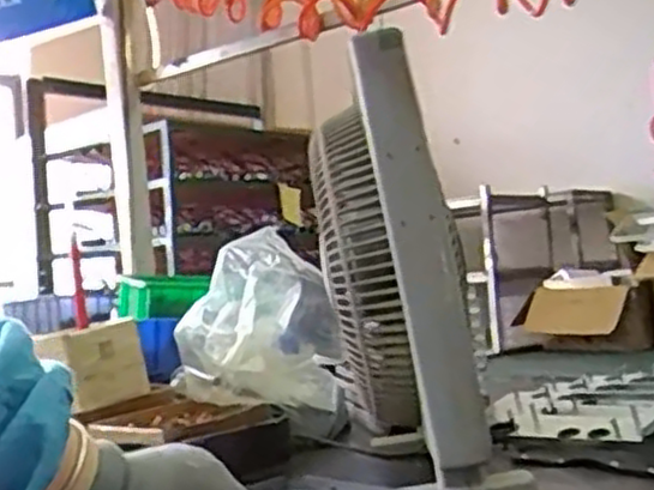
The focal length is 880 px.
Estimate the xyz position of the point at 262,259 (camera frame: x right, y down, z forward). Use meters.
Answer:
(-0.079, 0.018, 1.072)

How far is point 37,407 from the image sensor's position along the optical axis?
0.415 metres

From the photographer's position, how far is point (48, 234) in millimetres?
2394

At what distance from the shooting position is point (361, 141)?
796 millimetres

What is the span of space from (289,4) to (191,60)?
28.2 cm

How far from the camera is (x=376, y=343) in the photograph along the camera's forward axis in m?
0.810

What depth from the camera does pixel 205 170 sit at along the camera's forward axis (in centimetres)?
222.3

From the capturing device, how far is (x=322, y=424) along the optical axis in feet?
3.553

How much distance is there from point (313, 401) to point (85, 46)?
1.592 metres

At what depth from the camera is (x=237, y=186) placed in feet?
7.303

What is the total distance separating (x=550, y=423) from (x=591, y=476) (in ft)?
0.600

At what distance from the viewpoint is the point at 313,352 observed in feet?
3.618

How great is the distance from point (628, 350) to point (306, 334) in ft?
3.586

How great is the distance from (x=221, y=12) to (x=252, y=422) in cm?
62.4

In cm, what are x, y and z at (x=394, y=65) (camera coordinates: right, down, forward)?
(5.7, -15.2, 74.2)

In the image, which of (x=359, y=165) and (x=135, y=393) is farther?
(x=135, y=393)

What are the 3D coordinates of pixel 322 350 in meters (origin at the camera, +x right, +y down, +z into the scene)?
(-0.006, 0.133, 1.101)

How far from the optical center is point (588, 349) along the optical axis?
200.3 centimetres

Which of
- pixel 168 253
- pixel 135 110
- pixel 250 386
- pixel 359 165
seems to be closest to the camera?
pixel 359 165

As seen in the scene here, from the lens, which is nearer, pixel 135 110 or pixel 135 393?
pixel 135 393

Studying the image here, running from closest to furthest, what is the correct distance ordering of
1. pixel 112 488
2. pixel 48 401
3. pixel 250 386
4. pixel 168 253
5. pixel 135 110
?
pixel 48 401 → pixel 112 488 → pixel 250 386 → pixel 135 110 → pixel 168 253

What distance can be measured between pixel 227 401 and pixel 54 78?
164.6cm

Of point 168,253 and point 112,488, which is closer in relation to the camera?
point 112,488
